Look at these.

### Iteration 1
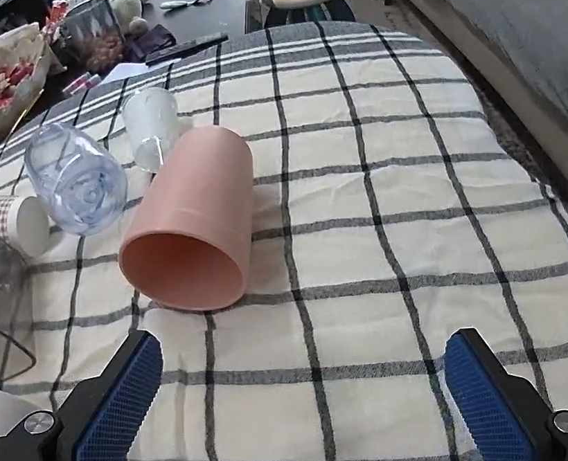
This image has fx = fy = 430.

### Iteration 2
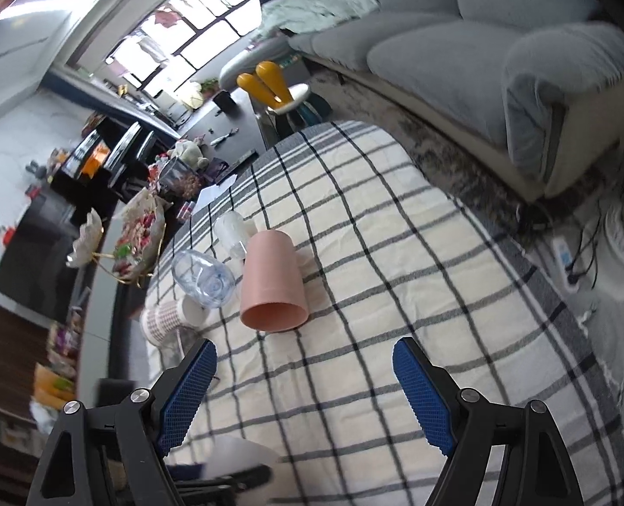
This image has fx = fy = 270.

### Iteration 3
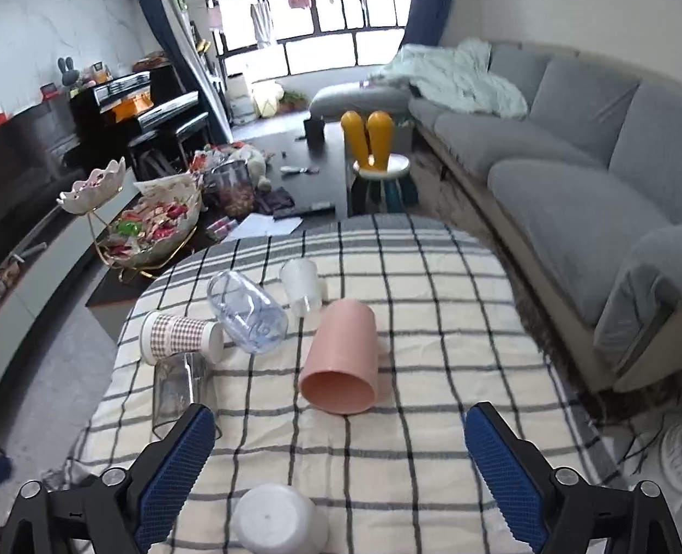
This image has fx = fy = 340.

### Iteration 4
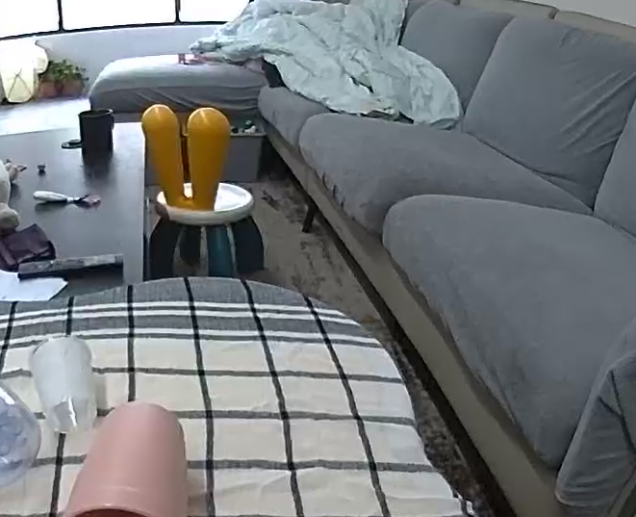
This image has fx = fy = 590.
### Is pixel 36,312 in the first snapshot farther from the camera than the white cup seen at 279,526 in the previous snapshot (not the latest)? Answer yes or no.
yes

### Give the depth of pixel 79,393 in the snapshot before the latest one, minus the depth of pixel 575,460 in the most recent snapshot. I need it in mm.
341

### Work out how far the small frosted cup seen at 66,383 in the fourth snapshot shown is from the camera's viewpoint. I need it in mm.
399

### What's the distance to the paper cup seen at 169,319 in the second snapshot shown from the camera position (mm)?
346

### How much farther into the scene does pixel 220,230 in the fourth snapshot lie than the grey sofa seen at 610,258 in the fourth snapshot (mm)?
460

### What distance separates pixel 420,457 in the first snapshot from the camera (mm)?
172

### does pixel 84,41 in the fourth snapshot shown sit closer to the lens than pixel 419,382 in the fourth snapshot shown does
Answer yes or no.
no

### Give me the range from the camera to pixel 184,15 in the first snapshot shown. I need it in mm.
872

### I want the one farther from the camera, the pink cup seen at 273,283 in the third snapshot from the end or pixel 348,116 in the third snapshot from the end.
pixel 348,116 in the third snapshot from the end

